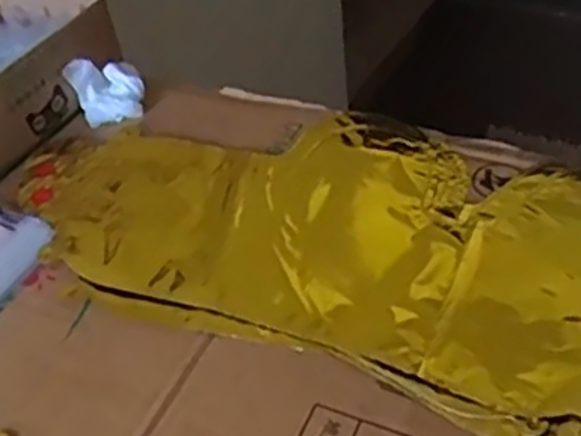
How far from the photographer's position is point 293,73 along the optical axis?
148.6 centimetres

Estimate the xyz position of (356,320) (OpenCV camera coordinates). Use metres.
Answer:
(0.039, 0.059, 0.503)

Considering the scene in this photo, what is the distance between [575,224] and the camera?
1.796 ft

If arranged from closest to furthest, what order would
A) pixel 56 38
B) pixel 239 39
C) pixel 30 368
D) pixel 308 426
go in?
pixel 308 426 < pixel 30 368 < pixel 56 38 < pixel 239 39

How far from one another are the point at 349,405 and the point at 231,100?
1.001ft

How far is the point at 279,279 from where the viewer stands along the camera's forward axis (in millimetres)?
529

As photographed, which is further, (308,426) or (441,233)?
(441,233)

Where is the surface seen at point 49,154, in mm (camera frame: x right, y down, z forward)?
(-175, -47, 636)

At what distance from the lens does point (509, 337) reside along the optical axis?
0.490 meters

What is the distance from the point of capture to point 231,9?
55.31 inches

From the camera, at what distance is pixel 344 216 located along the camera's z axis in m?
0.565

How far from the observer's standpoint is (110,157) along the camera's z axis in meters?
0.635

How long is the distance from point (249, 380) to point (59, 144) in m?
0.277

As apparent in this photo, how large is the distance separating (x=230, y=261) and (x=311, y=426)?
12.7cm

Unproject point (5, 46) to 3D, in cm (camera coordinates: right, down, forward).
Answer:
(-22.6, -13.7, 68.9)

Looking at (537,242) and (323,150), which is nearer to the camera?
(537,242)

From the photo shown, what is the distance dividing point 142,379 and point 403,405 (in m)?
0.146

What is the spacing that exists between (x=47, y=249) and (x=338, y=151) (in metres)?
0.213

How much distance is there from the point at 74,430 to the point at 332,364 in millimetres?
142

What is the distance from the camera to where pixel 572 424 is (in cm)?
44.3

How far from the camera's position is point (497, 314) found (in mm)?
502

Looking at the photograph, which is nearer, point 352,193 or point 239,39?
point 352,193

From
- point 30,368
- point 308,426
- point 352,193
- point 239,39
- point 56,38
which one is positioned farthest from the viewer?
point 239,39
